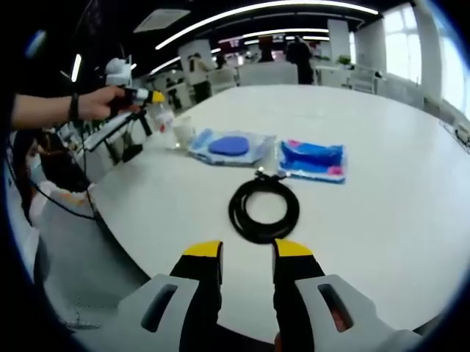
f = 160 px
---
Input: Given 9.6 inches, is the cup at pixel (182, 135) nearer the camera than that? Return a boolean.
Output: false
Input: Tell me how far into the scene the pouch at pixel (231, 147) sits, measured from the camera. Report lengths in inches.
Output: Roughly 14.3 inches.
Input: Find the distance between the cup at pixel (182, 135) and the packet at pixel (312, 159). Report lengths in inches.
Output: They're about 12.6 inches apart.
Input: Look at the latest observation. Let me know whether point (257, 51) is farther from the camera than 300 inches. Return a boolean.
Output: false
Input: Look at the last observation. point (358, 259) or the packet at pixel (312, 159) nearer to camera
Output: That would be point (358, 259).
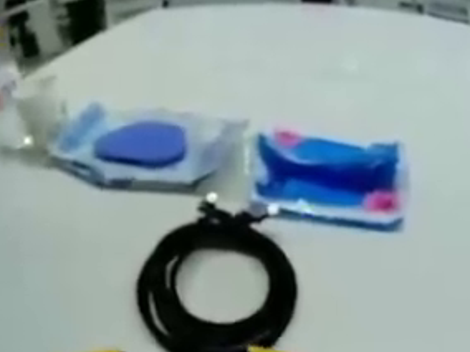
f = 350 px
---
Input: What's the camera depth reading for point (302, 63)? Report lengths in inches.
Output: Roughly 21.5 inches.
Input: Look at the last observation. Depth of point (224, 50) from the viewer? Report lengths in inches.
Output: Its depth is about 24.9 inches.
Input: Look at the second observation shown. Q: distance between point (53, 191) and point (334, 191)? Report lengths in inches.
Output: About 10.8 inches, straight-line.
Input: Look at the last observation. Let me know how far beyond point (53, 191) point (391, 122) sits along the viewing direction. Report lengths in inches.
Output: 2.2 inches more distance.
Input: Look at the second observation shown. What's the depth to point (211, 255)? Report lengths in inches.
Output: Around 9.9 inches.
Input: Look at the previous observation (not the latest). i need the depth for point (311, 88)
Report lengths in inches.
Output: Roughly 30.6 inches.
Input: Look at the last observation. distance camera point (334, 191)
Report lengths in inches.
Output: It's 11.4 inches away.
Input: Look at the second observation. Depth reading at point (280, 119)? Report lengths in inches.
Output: Roughly 15.8 inches from the viewpoint.
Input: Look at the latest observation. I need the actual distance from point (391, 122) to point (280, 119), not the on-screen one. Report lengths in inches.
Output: I'd say 5.3 inches.
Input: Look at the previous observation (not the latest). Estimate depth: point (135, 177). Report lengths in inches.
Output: Its depth is about 14.7 inches.
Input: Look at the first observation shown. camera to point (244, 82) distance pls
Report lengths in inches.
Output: Approximately 43.4 inches.
